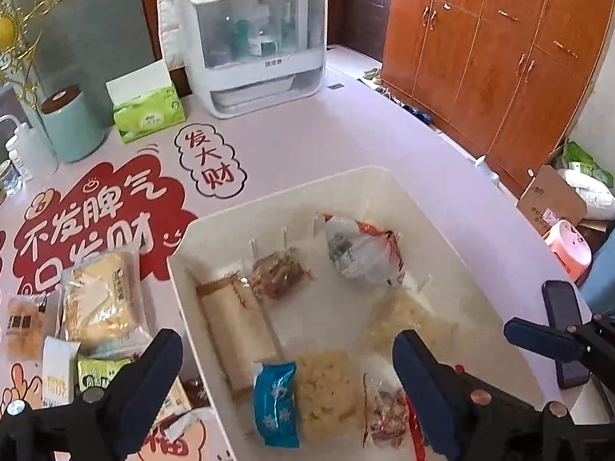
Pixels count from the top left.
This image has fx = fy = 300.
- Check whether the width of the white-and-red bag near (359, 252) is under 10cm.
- Yes
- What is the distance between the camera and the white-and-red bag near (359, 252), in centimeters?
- Roughly 29.3cm
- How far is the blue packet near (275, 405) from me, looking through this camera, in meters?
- Roughly 0.224m
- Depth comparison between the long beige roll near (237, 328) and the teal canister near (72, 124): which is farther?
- The teal canister
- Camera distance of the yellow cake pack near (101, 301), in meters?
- Roughly 0.285m
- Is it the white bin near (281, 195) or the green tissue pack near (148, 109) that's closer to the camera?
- The white bin
